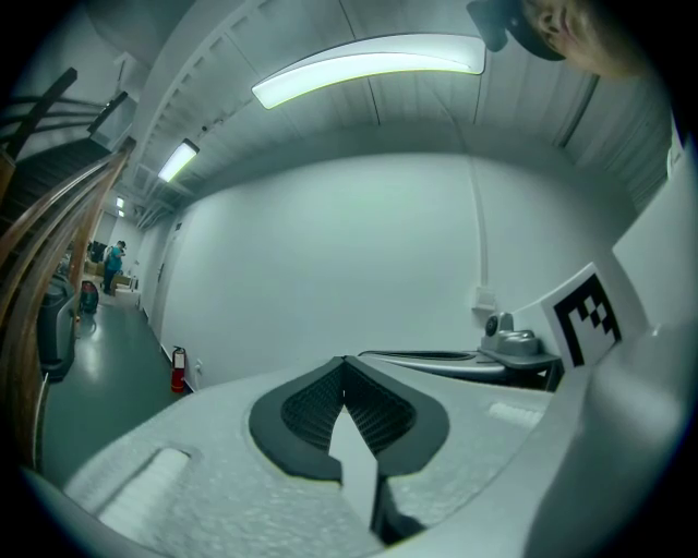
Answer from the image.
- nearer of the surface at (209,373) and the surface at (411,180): The surface at (411,180).
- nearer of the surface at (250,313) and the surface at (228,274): The surface at (250,313).
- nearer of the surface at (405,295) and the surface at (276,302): The surface at (405,295).
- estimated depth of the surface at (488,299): 526 millimeters.
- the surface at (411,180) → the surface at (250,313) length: 1234 millimeters.
